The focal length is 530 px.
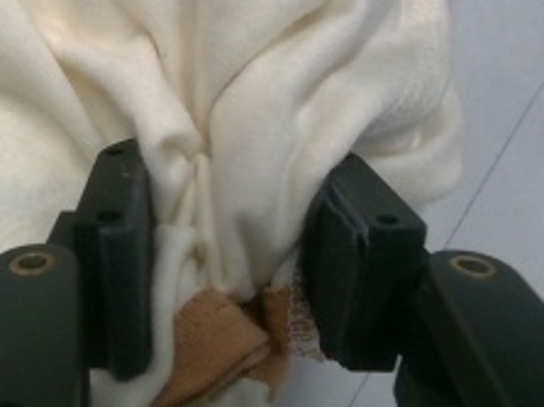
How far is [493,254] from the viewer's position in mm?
134

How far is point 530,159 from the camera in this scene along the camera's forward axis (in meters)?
0.15

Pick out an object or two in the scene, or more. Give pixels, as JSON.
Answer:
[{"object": "cream cloth", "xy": [37, 127]}]

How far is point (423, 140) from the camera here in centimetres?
11.7

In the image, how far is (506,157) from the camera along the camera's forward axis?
0.473 ft

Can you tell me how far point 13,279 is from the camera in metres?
0.07

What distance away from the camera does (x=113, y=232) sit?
0.230 ft

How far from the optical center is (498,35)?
15.6 cm

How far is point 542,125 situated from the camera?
0.496ft
